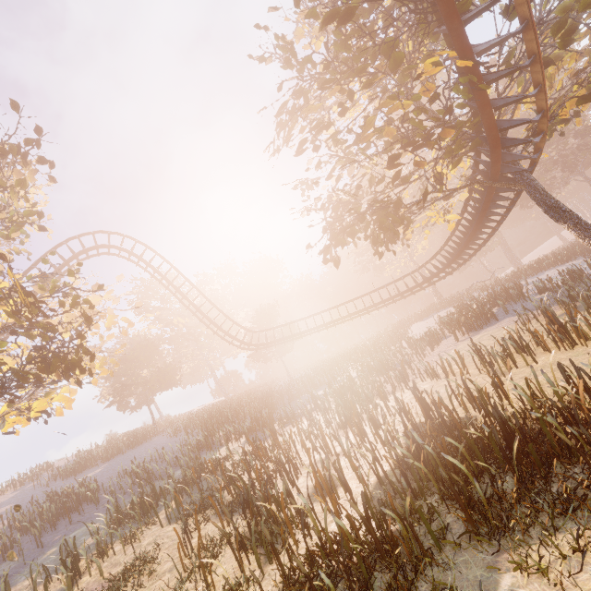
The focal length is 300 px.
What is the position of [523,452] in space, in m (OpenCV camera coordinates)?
(4.26, 2.93, 5.53)

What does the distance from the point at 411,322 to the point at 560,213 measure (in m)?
30.7

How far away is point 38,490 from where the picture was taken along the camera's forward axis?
27656 millimetres

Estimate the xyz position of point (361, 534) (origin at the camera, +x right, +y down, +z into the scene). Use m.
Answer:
(1.29, 4.67, 5.78)

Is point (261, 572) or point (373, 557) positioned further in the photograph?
point (261, 572)

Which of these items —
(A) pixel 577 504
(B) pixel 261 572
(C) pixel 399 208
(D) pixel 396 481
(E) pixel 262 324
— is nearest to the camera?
(A) pixel 577 504

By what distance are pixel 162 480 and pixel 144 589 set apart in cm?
951

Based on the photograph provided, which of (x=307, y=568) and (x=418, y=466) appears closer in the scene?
(x=307, y=568)

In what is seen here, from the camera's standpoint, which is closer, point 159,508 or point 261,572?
point 261,572

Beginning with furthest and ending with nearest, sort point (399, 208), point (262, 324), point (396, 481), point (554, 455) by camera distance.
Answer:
point (262, 324) > point (399, 208) > point (396, 481) > point (554, 455)

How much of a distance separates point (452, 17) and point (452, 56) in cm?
86

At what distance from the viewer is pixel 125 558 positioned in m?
9.53

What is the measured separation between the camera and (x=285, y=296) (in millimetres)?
71938

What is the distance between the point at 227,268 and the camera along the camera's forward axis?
76.0 meters

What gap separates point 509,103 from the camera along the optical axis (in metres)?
9.05

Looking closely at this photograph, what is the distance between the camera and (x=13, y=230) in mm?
10891

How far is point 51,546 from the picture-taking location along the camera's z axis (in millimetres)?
13062

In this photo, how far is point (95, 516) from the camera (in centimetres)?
1448

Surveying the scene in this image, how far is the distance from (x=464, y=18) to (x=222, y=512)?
15.9 meters

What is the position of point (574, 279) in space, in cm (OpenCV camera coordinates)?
(1722, -100, 1822)

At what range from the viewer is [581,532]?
4.09 metres

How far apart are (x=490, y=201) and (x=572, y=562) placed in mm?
14495

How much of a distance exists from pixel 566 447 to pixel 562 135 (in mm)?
17060
